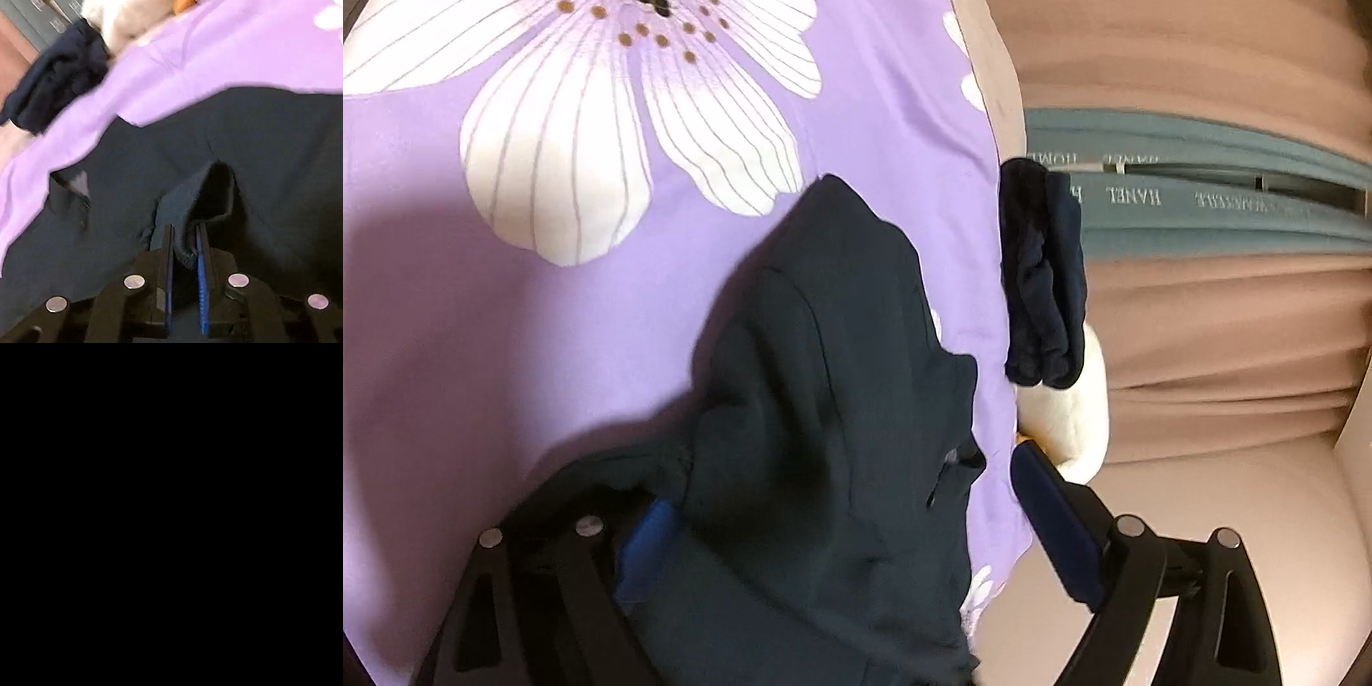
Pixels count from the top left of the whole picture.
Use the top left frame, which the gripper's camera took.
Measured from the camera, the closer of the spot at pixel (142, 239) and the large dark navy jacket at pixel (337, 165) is the large dark navy jacket at pixel (337, 165).
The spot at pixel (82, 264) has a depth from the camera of 26.8 cm.
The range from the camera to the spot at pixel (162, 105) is 38.0 cm.
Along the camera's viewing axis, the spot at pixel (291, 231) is 13.7 cm out.
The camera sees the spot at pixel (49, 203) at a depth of 38.9 cm.
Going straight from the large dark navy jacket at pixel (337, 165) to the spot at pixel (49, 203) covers 40.0 cm.
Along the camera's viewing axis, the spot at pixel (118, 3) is 45.8 cm out.
